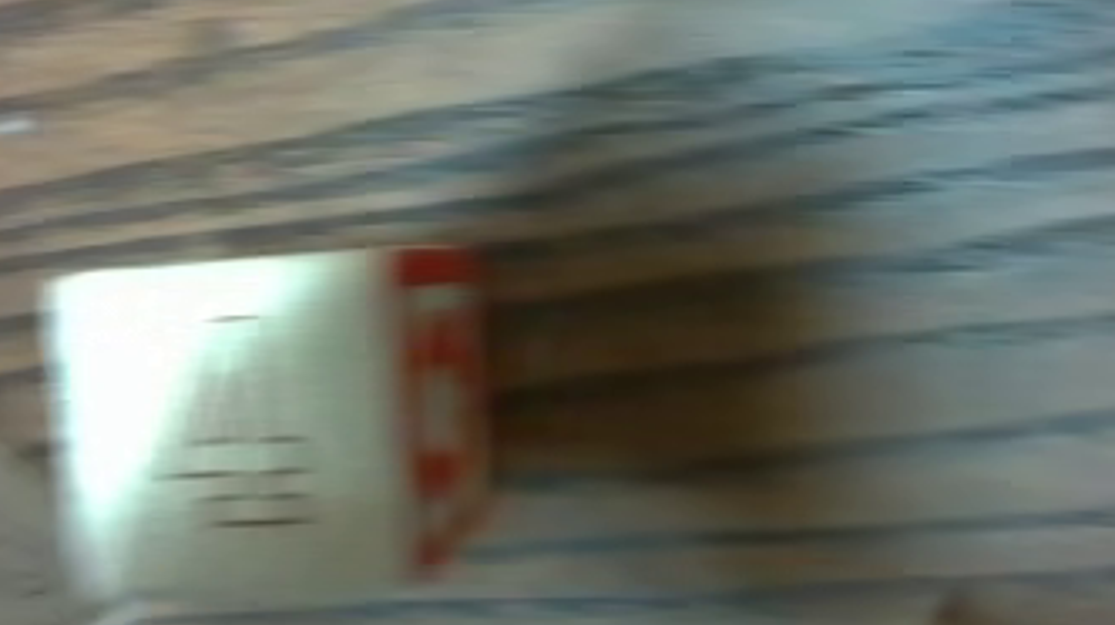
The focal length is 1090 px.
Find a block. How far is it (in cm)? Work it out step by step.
Position in the image: (270, 378)
Edge pixels: (261, 261), (284, 603)
Span in pixels = sqrt((284 - 261)^2 + (603 - 261)^2) = 343 px
True span ≈ 2.9 cm
Distance = focal length * true span / span in pixels = 1090 * 2.9 / 343 = 9.2 cm
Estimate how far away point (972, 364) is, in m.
0.11
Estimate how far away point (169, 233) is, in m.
0.12
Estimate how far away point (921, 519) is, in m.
0.11
